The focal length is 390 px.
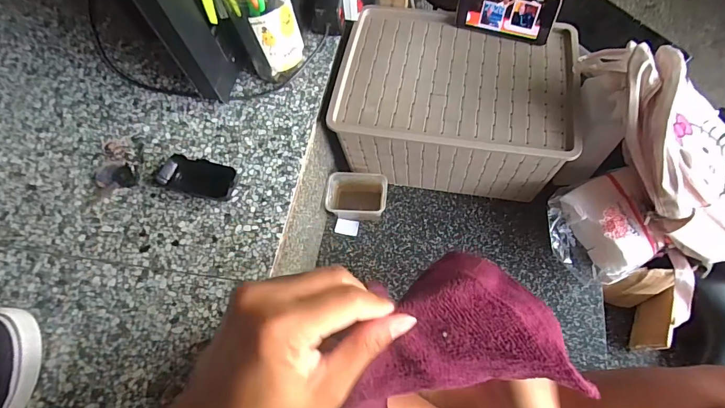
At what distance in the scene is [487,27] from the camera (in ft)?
2.225

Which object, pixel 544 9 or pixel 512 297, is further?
pixel 544 9

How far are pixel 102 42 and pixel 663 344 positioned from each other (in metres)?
1.113

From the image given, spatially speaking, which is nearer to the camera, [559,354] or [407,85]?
[559,354]

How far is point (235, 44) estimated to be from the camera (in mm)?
647

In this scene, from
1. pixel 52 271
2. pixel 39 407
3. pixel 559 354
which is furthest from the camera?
pixel 52 271

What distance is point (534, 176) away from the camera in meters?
0.623

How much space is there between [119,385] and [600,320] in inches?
27.08

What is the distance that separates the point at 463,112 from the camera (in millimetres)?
614

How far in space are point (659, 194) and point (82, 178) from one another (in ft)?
2.719

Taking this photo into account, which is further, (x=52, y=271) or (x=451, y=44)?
(x=451, y=44)

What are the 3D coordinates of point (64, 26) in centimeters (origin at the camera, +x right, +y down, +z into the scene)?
(-53.7, -32.1, 77.4)

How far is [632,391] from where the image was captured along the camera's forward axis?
1.396 feet

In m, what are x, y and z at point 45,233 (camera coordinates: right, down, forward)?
(-0.438, 0.043, 0.586)

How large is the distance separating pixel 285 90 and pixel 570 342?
2.032ft

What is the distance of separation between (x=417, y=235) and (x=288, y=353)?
0.533 m

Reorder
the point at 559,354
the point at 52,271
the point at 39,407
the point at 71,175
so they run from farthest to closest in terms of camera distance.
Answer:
the point at 71,175, the point at 52,271, the point at 39,407, the point at 559,354

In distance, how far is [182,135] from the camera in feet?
2.103

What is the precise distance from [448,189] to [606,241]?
0.278 metres

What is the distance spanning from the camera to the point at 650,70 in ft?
1.678

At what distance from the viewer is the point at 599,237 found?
59.6 cm

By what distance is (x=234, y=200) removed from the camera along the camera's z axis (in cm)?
57.7

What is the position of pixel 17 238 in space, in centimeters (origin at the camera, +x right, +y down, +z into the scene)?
(-47.7, 4.9, 58.8)
